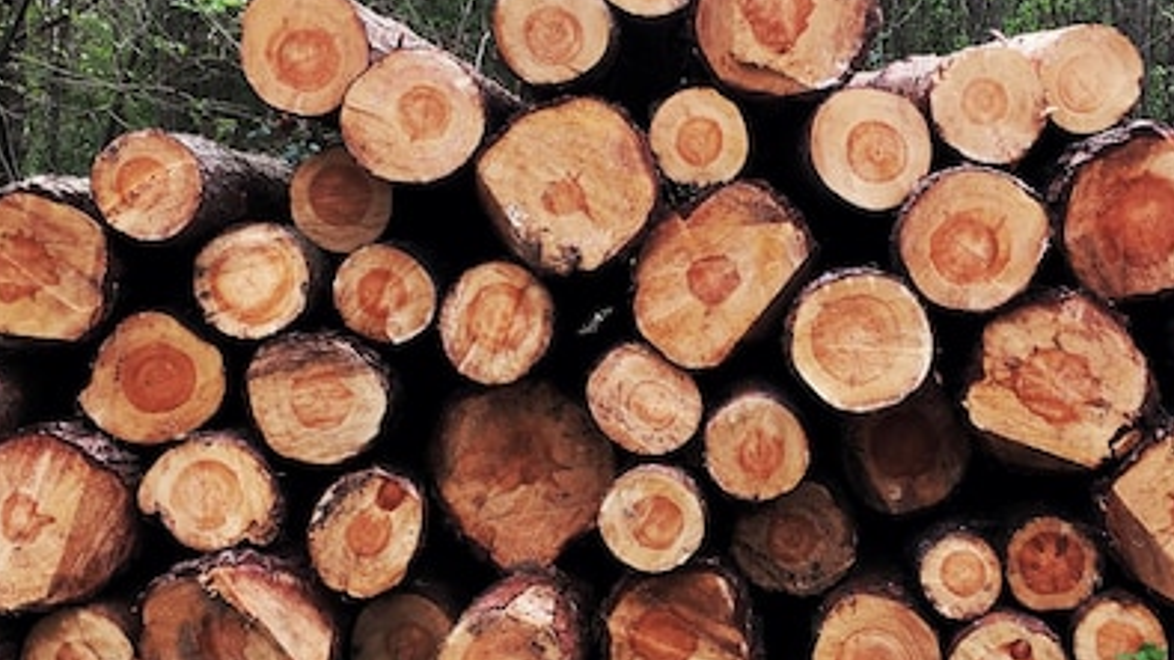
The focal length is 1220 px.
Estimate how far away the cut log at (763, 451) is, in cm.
292.6
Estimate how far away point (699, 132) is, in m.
3.00
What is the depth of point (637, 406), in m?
2.95
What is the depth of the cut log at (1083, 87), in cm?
305.7
